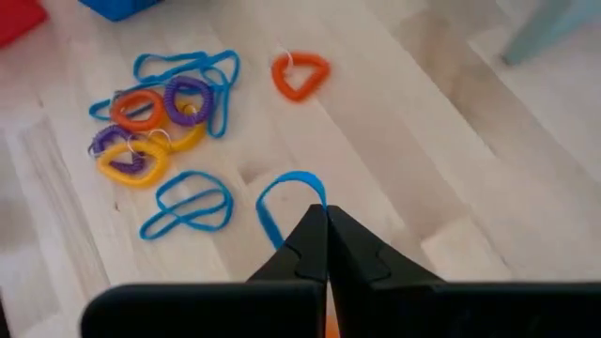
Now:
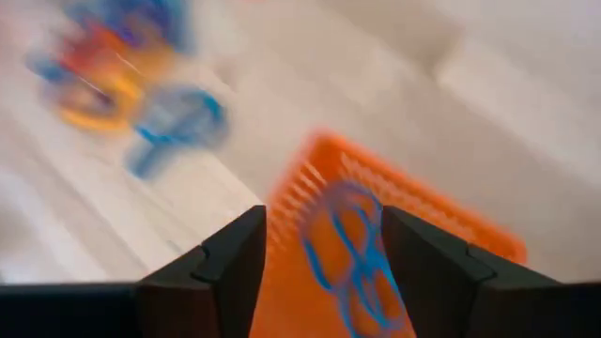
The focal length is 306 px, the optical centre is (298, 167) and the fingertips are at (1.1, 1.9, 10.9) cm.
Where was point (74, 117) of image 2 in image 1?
[110, 169]
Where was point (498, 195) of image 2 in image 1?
out of view
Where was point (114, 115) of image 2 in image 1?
[144, 177]
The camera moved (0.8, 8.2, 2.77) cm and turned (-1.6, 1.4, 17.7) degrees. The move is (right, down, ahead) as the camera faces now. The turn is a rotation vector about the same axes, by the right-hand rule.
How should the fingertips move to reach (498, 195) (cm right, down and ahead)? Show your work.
Same point in image 1: out of view, so can't triangulate
Estimated depth ≈ 19.8 cm
Right of the camera ≈ 13.1 cm
Down from the camera ≈ 1.9 cm
Offset = (right, down, depth) − fingertips = (13.1, 1.9, 19.8) − (1.1, 1.9, 10.9) = (12.0, 0.0, 8.9) cm
Is that point where the fingertips would close? no
